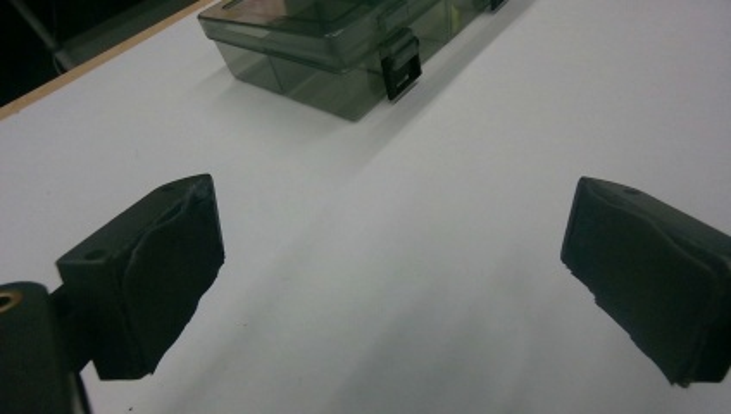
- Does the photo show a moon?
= No.
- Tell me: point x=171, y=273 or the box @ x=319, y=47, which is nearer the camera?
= point x=171, y=273
